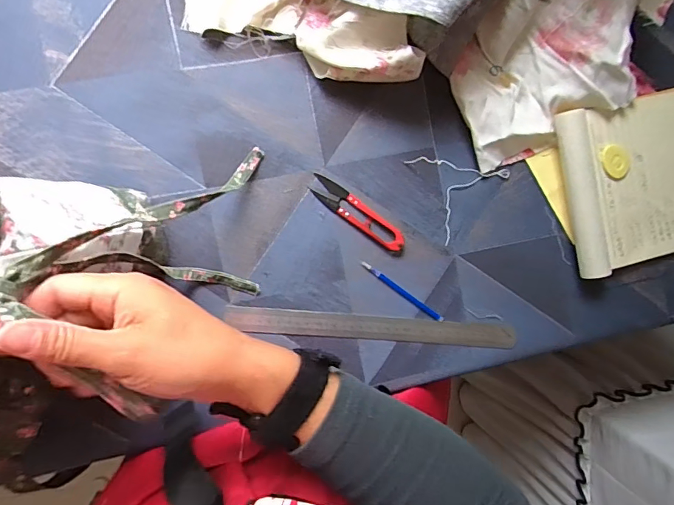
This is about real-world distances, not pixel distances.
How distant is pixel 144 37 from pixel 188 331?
357mm

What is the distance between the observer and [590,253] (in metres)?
0.496

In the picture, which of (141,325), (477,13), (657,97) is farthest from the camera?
(657,97)

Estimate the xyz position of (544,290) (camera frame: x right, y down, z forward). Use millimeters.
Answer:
(244, 45, 526)

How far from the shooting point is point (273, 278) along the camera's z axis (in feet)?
1.658

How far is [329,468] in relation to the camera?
301 mm

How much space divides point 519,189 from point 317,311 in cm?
26.6

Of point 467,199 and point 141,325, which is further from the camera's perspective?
point 467,199

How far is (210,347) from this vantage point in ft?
0.890

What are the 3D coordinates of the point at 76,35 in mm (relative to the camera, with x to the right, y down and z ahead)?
(-255, -214, 482)

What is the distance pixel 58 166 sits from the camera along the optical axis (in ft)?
1.599

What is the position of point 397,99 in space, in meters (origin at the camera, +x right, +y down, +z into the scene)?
(0.066, -0.165, 0.494)

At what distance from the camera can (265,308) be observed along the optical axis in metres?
0.506

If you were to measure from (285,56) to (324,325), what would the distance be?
28.8 cm

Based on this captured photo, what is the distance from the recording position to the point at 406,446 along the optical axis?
11.67 inches

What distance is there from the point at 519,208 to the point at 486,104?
12.3 cm

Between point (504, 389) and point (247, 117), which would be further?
point (504, 389)

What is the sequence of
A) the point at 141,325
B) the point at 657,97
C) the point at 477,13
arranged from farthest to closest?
the point at 657,97, the point at 477,13, the point at 141,325

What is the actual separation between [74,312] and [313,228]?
26.1cm

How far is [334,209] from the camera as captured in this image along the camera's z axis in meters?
0.500

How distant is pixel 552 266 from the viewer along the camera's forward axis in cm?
52.0

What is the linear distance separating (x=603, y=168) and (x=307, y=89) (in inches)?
13.50

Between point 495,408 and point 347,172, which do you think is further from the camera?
point 495,408
